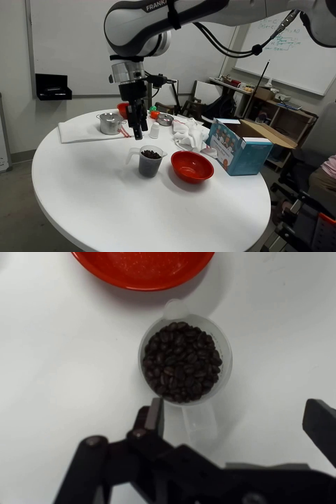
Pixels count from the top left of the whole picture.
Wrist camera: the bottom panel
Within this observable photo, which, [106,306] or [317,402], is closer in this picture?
[317,402]

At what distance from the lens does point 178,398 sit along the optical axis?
0.231m

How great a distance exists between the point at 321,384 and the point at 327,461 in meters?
0.100

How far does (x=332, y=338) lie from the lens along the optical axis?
326 millimetres

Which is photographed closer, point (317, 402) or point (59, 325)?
point (317, 402)

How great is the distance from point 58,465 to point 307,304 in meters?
0.360

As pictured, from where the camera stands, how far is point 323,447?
0.134 m

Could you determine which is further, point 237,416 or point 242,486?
point 237,416

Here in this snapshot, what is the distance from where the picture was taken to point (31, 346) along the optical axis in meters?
0.295

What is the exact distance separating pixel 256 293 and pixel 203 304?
0.234ft

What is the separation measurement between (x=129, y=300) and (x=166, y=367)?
0.121 m

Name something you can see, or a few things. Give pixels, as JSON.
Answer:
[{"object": "spout", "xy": [176, 309]}, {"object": "clear handle", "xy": [199, 423]}]

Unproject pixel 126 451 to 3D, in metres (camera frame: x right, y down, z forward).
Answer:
(-0.018, 0.032, 0.112)

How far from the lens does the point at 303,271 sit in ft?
1.080

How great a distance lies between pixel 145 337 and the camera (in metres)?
0.233

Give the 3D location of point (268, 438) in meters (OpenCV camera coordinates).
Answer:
(0.125, 0.075, 0.313)

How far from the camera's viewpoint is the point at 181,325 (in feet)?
0.763

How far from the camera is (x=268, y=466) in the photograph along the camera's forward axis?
0.311 metres
